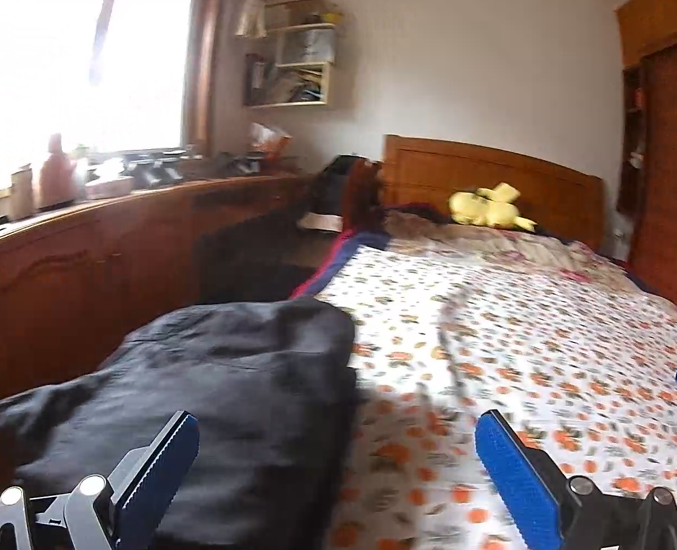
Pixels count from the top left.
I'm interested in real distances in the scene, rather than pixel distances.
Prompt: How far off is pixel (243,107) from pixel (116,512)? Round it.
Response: Around 229 centimeters.

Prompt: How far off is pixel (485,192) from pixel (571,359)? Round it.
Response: Around 143 centimeters.

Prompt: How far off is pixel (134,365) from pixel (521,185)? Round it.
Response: Around 213 centimeters.

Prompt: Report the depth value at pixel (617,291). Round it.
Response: Around 112 centimeters.

